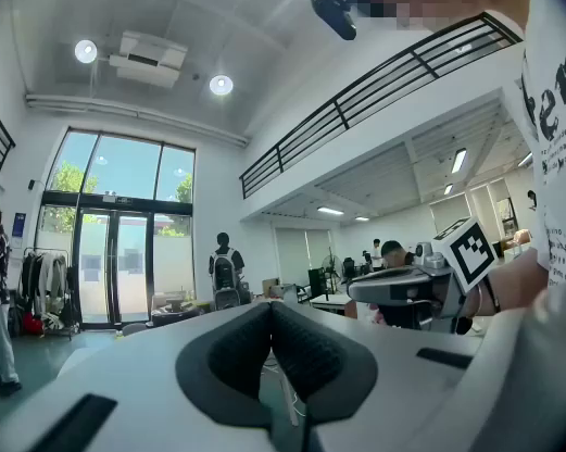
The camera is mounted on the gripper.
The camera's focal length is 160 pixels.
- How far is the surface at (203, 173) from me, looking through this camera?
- about 4.7 meters
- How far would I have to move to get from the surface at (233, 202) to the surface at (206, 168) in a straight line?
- about 1.4 meters
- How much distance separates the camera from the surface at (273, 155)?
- about 4.4 meters
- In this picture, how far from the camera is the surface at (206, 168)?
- about 4.8 meters
